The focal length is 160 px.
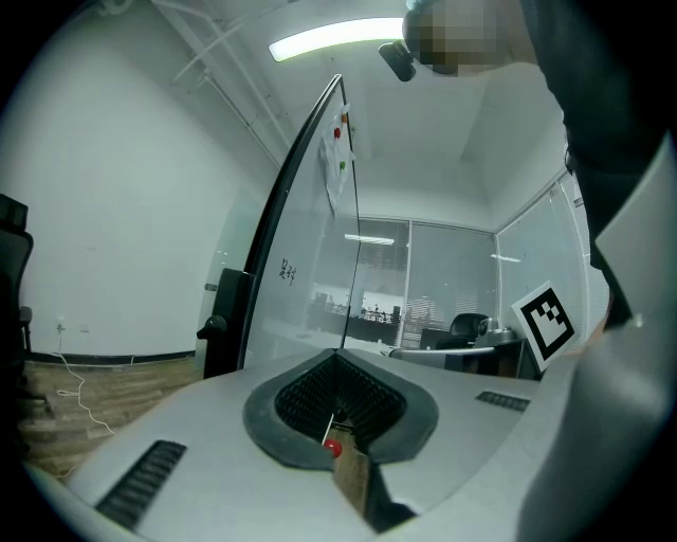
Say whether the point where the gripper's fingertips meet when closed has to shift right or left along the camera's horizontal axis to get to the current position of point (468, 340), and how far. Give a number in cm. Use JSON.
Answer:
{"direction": "right", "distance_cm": 96.8}

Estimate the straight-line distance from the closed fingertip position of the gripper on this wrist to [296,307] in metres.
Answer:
0.180

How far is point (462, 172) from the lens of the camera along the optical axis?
1.863m

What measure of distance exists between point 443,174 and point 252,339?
2.932m

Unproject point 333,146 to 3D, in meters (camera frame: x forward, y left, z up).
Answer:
(0.319, 0.005, 0.299)

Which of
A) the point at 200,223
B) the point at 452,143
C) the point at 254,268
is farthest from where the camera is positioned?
the point at 452,143

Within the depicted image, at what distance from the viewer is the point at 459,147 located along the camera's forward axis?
1667mm

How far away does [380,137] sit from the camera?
190.9 cm

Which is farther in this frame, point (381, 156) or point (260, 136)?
point (381, 156)

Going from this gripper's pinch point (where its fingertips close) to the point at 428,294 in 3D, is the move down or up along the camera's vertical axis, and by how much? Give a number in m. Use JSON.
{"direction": "down", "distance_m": 0.202}

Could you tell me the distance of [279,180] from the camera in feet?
0.568

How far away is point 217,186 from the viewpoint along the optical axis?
1.523m

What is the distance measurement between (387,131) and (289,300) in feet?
8.963

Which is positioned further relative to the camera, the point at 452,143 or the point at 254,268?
the point at 452,143

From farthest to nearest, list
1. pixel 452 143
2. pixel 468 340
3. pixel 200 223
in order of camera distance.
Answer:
pixel 452 143, pixel 200 223, pixel 468 340

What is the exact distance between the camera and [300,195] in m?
0.222

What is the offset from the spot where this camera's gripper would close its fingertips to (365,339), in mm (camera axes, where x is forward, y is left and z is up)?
(1686, -343, -728)

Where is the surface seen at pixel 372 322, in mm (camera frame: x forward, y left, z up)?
(1817, -437, -580)

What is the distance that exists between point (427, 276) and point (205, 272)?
265.9 cm

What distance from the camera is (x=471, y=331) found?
933 mm

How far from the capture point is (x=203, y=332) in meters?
0.104

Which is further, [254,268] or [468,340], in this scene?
[468,340]

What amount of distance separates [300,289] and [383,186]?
2.332m

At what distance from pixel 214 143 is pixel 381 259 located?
2512 mm

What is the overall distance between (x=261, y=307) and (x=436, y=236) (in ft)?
7.268

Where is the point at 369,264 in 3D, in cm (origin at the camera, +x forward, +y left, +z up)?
(195.1, -42.0, 11.5)

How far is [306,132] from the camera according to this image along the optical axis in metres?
0.196
